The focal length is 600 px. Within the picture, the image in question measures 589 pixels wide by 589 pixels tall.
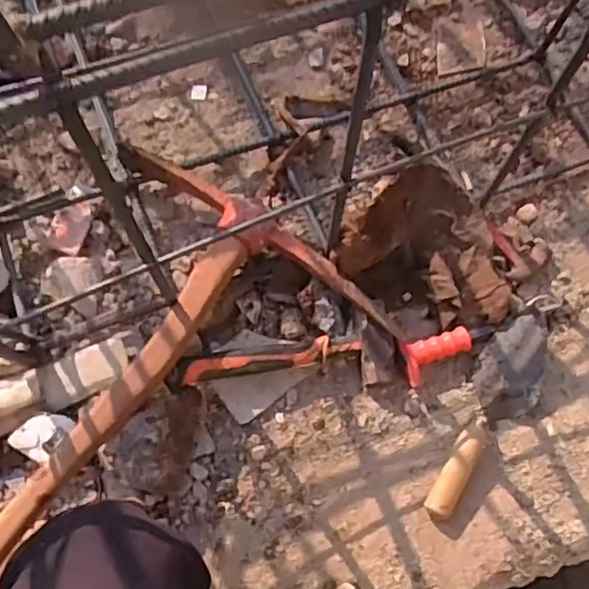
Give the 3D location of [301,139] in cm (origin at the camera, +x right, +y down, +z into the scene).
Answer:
(1.1, -22.7, 88.5)

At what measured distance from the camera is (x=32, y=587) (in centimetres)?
37.9

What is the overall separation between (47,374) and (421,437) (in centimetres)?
48.6

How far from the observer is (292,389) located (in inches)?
31.39

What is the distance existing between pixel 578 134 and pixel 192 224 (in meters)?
0.578

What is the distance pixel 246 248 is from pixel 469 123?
0.404 metres

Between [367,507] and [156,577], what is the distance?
0.394 metres

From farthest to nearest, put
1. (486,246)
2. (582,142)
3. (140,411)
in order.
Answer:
1. (582,142)
2. (486,246)
3. (140,411)

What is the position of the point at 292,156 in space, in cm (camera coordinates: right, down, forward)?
(-0.4, -20.2, 88.1)

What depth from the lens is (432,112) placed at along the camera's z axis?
912 millimetres

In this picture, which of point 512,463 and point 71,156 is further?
point 71,156

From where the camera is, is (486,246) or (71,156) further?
(71,156)

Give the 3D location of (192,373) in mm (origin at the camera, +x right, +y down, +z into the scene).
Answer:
(-128, 99, 757)

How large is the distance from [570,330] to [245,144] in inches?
20.92

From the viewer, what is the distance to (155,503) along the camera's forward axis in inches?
29.56

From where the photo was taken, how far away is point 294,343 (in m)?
0.800

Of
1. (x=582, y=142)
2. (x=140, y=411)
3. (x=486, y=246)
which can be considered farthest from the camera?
(x=582, y=142)

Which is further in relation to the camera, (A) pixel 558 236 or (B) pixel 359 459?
(A) pixel 558 236

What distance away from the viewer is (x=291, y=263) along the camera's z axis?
813 millimetres

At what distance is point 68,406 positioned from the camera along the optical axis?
777 millimetres

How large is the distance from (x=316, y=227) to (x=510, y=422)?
14.34 inches

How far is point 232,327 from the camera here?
2.676 ft

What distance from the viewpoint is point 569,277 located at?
840mm
